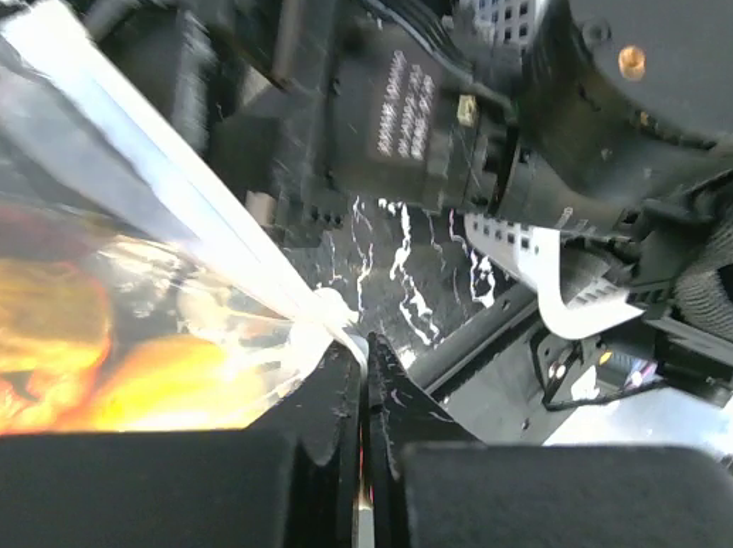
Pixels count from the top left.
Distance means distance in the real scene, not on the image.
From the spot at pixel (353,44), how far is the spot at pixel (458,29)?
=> Around 1.4 in.
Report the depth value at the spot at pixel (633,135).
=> Around 5.1 in.
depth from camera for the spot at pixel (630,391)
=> Around 18.1 in.
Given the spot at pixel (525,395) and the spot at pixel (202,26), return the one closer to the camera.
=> The spot at pixel (202,26).
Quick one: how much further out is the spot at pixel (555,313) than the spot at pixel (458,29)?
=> Around 5.0 in.
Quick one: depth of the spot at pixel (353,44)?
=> Around 6.4 in.
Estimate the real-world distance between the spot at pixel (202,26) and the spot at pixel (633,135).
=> Around 4.3 in.
